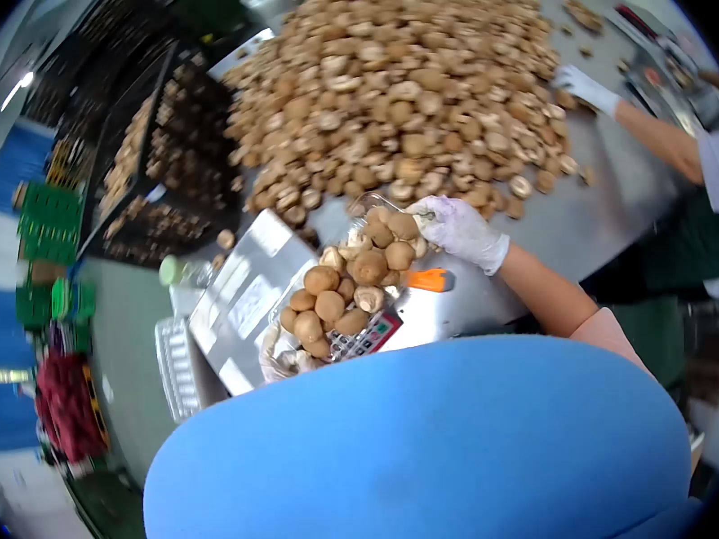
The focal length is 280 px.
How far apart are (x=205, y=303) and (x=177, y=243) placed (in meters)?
0.237

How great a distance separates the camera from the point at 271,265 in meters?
0.437

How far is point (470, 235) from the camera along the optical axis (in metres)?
0.312

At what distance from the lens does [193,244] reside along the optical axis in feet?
2.011

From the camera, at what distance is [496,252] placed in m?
0.301

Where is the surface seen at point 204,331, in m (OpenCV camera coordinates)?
(-0.296, 0.118, 0.459)

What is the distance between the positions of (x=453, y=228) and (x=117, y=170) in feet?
2.535

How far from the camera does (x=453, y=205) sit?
321mm

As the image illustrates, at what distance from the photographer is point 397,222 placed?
350mm

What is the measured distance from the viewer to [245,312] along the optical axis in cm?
43.8

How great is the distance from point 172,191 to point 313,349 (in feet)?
1.323

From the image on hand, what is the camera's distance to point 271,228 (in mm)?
448

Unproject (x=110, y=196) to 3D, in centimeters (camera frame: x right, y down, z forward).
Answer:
(-63.3, -19.1, 47.1)

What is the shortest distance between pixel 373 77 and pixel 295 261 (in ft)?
1.088

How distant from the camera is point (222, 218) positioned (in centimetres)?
60.3

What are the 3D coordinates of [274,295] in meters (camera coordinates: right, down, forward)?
(-0.135, 0.042, 0.426)

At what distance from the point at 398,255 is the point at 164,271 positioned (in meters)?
0.487

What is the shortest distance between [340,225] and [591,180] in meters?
0.532
